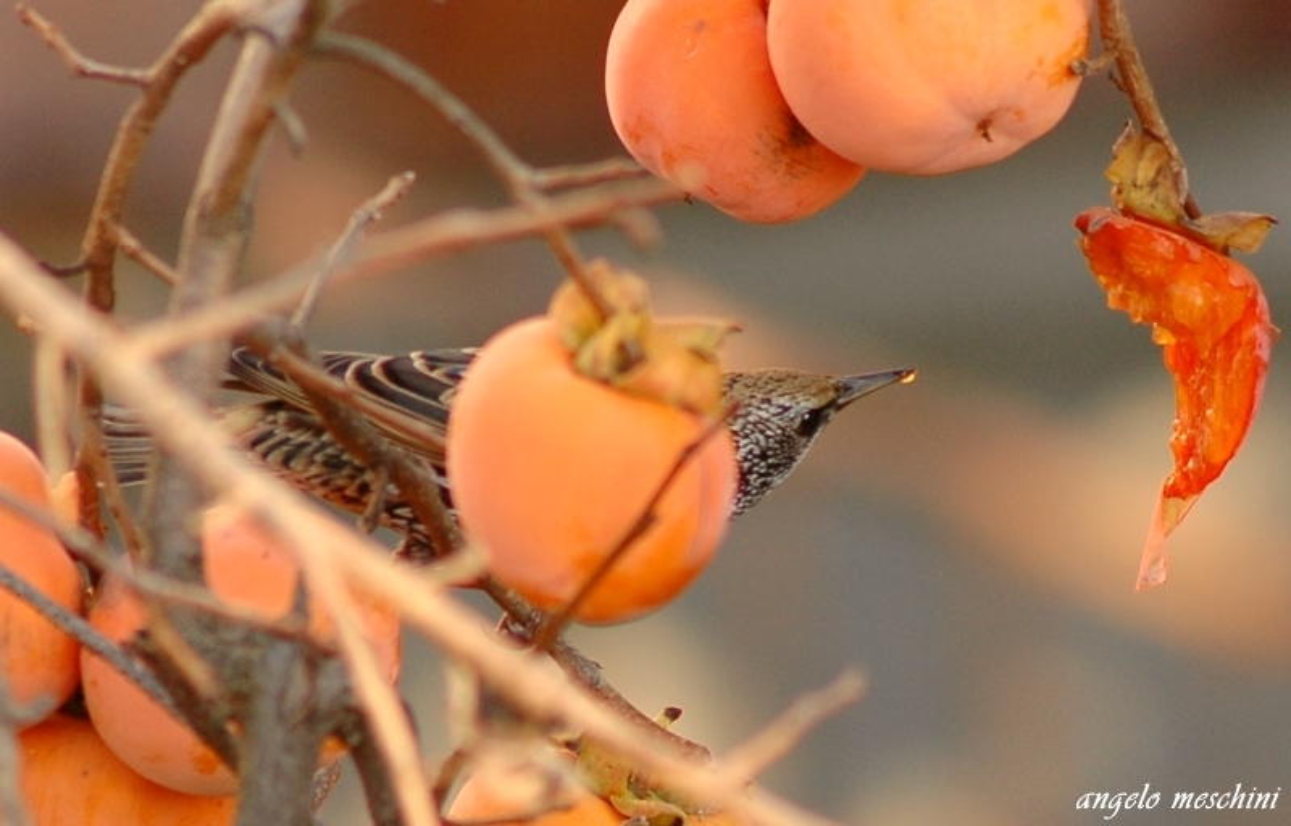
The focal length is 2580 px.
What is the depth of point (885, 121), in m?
0.333
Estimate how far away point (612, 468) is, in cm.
25.4
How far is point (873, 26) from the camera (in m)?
0.325
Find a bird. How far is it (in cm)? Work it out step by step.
Location: (431, 392)
Edge pixels: (108, 431), (909, 379)
Size in pixels = sqrt((909 - 108)^2 + (431 - 379)^2) = 803 px
Actual size ≈ 19.5 cm
Distance = focal length * actual size / size in pixels = 2580 * 19.5 / 803 = 62.7 cm
